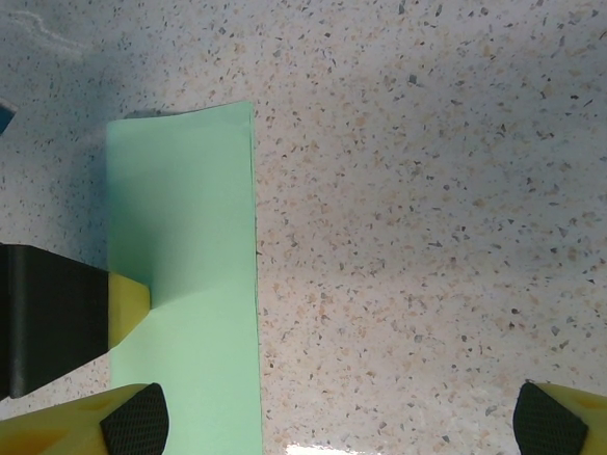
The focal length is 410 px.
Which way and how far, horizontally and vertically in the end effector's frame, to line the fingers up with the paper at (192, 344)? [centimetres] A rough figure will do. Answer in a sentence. It's 8 centimeters to the left and 7 centimeters down.
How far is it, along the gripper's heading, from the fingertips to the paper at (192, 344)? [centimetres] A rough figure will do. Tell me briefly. 11 centimeters along the approach axis.
